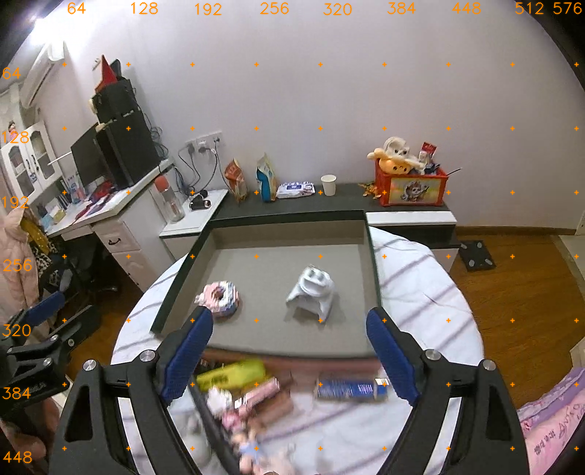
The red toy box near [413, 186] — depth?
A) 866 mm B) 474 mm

A) 866 mm

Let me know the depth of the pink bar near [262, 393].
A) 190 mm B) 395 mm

A) 190 mm

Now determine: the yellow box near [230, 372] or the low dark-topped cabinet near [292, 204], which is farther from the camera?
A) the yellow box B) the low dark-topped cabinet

B) the low dark-topped cabinet

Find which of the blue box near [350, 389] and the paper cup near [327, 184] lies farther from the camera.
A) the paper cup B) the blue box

A) the paper cup

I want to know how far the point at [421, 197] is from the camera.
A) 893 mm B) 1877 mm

A) 893 mm

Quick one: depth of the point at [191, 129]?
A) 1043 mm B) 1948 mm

A) 1043 mm

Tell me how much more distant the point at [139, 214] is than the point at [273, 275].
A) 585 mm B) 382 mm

A) 585 mm

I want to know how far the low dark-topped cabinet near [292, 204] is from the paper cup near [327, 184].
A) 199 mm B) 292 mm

A) 199 mm

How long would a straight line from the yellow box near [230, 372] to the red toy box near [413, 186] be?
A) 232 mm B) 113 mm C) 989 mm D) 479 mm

C) 989 mm

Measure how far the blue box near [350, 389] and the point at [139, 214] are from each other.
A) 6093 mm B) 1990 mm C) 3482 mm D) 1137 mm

D) 1137 mm

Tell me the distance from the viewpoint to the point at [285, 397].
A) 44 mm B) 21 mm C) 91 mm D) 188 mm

D) 188 mm

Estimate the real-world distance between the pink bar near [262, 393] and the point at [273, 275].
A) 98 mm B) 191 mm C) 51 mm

B) 191 mm

